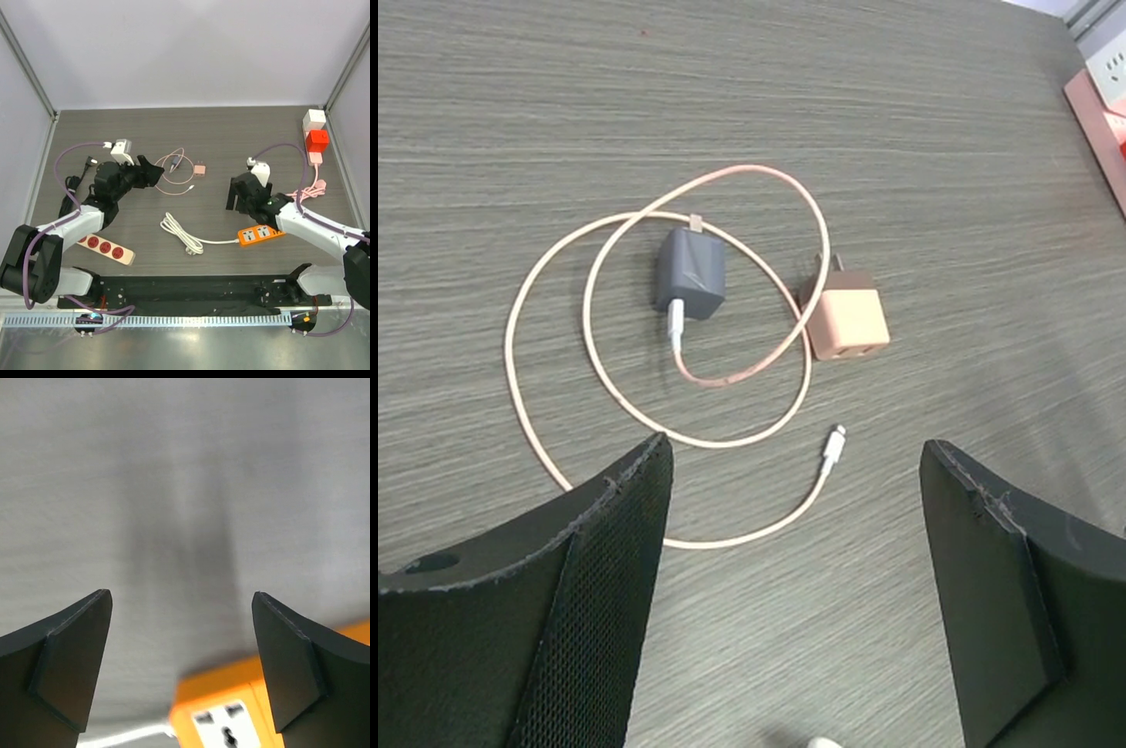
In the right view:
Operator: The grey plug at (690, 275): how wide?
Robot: approx. 3.2 centimetres
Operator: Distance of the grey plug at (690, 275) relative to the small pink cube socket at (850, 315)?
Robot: approx. 9.2 centimetres
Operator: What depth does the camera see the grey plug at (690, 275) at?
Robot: approx. 28.8 centimetres
